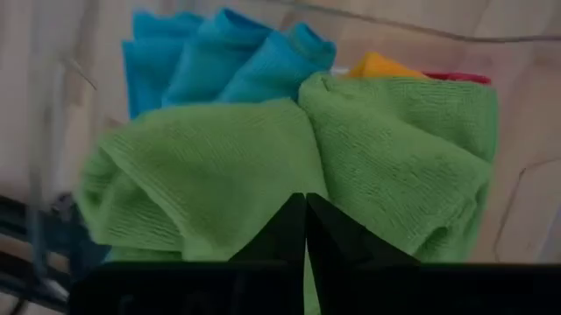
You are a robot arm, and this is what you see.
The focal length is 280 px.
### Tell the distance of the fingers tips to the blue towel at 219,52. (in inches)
4.1 in.

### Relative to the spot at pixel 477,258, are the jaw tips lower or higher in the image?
Higher.

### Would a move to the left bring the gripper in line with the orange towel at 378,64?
No.

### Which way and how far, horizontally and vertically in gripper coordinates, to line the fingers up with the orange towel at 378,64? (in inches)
Right by 1.8 in, up by 2.0 in.

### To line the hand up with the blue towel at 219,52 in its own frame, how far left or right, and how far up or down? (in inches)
Left by 1.8 in, up by 2.3 in.

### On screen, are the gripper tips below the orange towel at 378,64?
Yes.

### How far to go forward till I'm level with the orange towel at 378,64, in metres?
0.076 m.

